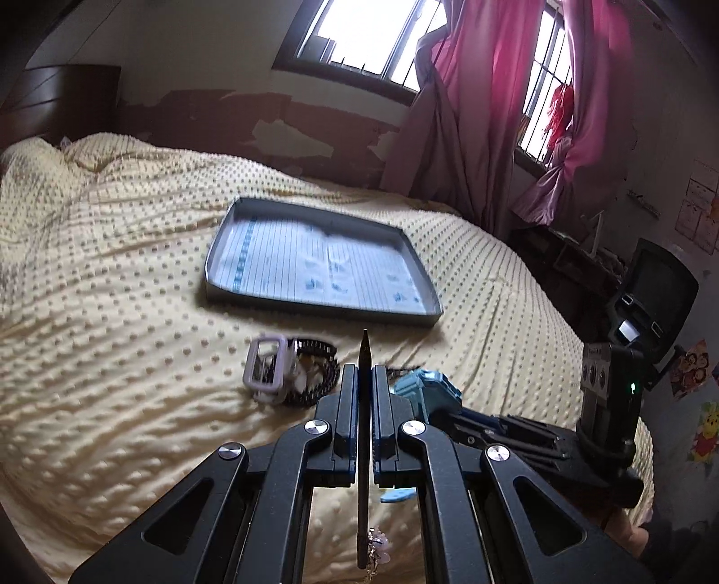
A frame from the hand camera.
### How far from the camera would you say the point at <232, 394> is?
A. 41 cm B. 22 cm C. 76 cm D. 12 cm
B

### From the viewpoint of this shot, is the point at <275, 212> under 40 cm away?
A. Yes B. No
B

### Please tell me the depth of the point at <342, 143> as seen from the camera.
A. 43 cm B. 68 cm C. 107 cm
C

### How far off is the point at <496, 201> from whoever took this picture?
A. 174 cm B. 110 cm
B

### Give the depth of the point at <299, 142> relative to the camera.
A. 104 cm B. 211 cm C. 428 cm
A

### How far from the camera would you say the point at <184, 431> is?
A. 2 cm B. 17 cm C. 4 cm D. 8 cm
B

